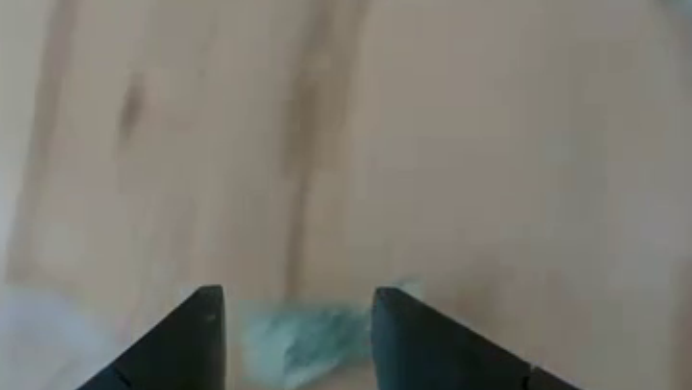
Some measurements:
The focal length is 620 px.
Any idea how far the spot at pixel (173,37) is from the spot at pixel (37,198), in cm? Tell me briefly.
Straight line: 8.1 cm.

Any idea how far the spot at pixel (602,189) is from the spot at pixel (148,356), in cm? Tell me briefly.
Straight line: 13.9 cm.

Any idea how far the spot at pixel (656,41) is from the spot at pixel (296,231), in cm? Tell me briefly.
Straight line: 11.1 cm.

Give the depth of the spot at pixel (602,189) relative to the camera. Report lengths in cm. Tell me briefly.
Depth: 17.7 cm.

Along the viewing direction, how far away is the spot at pixel (37,198), in cm? Tell me briefly.
About 22.4 cm.

Need depth of the spot at pixel (296,231) from the camera. Report lengths in cm. Answer in a sentence.
Its depth is about 19.6 cm.

